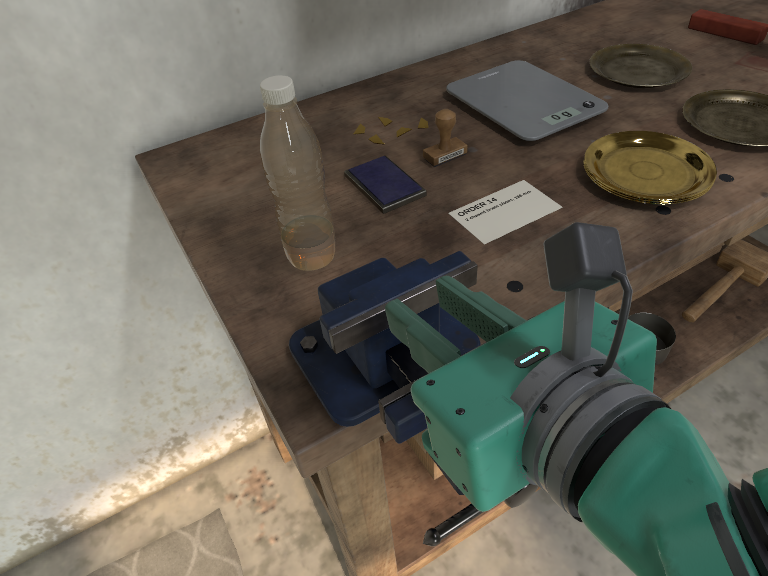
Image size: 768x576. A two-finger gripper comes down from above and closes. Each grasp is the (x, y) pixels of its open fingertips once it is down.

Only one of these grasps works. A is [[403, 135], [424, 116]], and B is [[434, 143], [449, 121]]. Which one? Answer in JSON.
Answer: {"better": "B", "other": "misses"}

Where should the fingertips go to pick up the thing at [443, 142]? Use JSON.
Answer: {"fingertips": [[425, 139], [469, 129]]}

